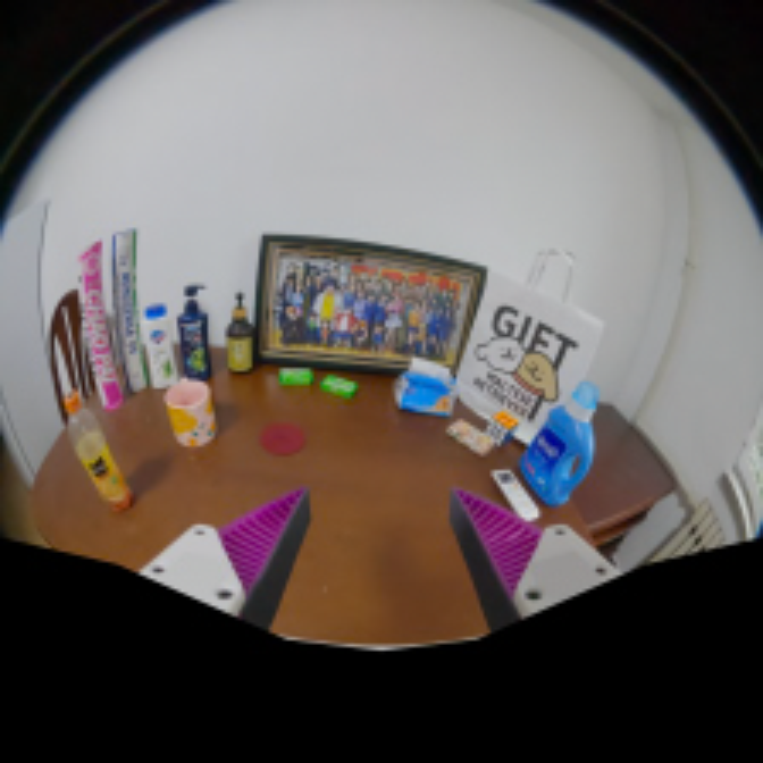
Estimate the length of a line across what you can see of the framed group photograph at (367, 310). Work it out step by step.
Real span ≈ 33.4 cm
Endpoints: (362, 368), (374, 246)
Span in pixels = √((374 - 362)² + (368 - 246)²) = 123 px
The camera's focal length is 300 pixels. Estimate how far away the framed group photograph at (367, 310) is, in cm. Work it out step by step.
Distance = focal length × real span / span in pixels = 300 × 33.4 / 123 = 81.5 cm
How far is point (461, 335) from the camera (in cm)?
85.3
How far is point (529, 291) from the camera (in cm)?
59.4
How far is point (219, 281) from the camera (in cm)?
73.8
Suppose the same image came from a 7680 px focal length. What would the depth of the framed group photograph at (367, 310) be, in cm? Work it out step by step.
Distance = focal length × real span / span in pixels = 7680 × 33.4 / 123 = 2085.5 cm
